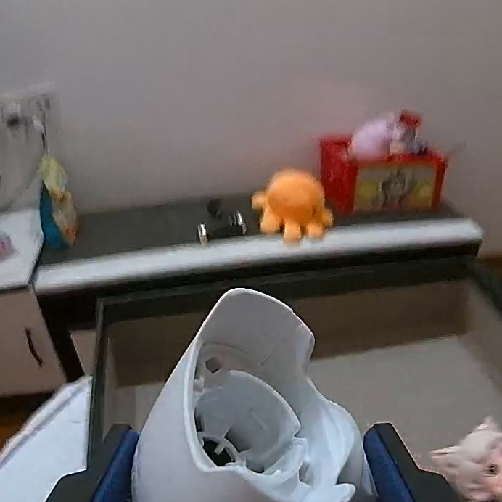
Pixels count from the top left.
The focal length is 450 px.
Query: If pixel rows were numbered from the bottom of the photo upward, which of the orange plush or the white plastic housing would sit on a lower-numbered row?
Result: the white plastic housing
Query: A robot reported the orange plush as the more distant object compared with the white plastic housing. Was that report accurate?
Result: yes
